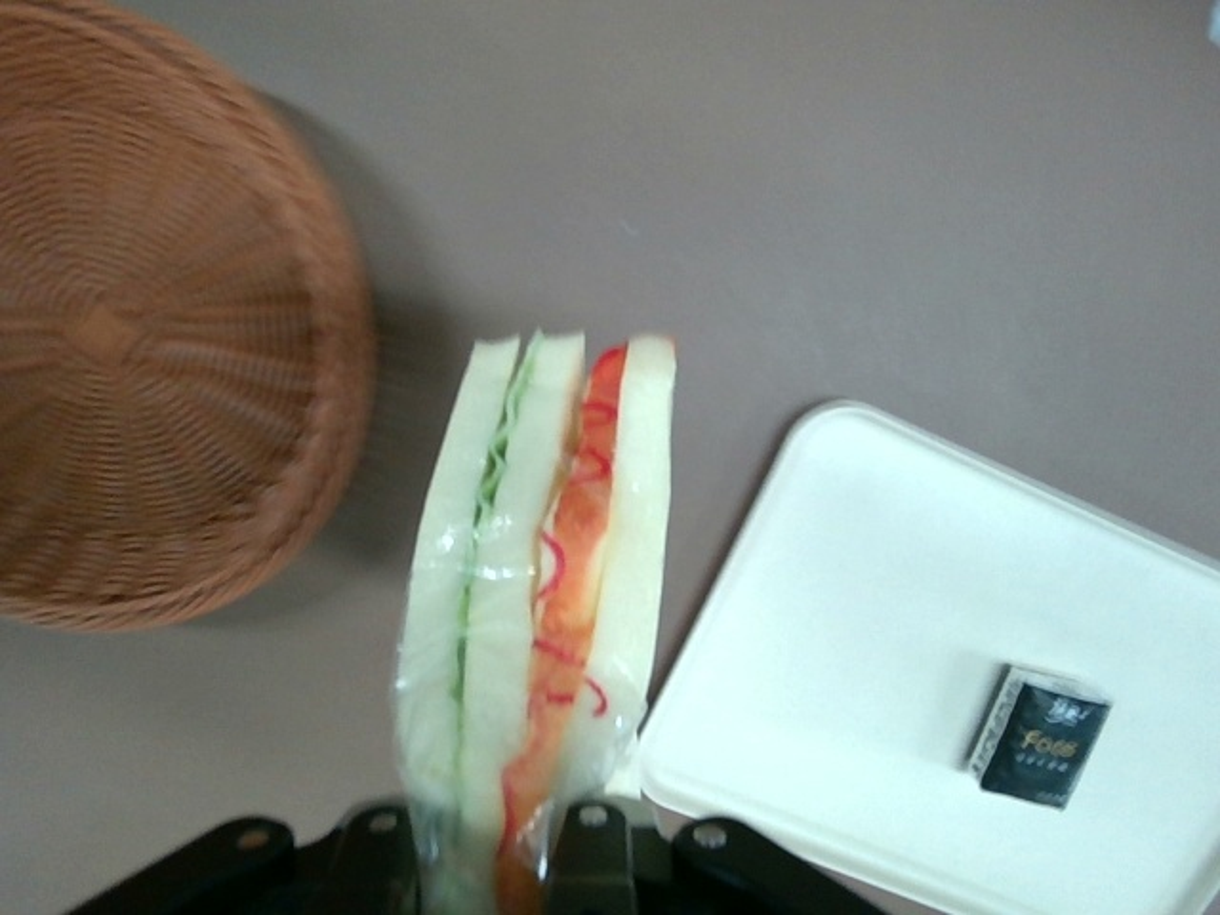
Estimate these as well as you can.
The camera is 40.3 cm above the tabletop.
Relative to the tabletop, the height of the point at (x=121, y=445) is 1.6 cm.
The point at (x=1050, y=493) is 0.0 cm above the tabletop.
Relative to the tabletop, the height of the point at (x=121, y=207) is 1.7 cm.
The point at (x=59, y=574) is 3.7 cm above the tabletop.
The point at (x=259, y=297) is 1.6 cm above the tabletop.
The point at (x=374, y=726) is 0.0 cm above the tabletop.
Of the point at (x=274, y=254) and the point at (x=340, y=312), the point at (x=340, y=312) is higher.
